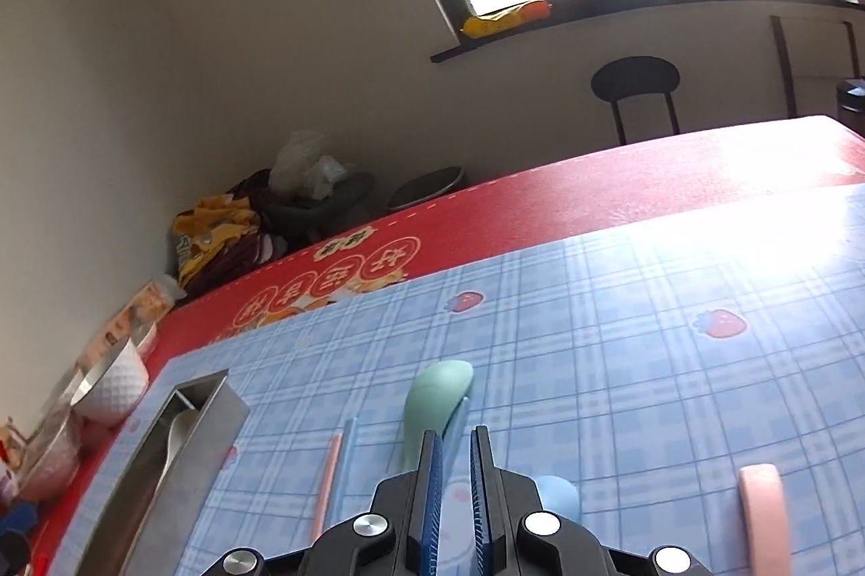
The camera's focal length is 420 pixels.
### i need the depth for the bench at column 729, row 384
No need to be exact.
That's 164 millimetres.

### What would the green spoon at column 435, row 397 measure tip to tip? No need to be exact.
It measures roughly 62 millimetres.

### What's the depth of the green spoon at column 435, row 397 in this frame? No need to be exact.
It's roughly 220 millimetres from the lens.

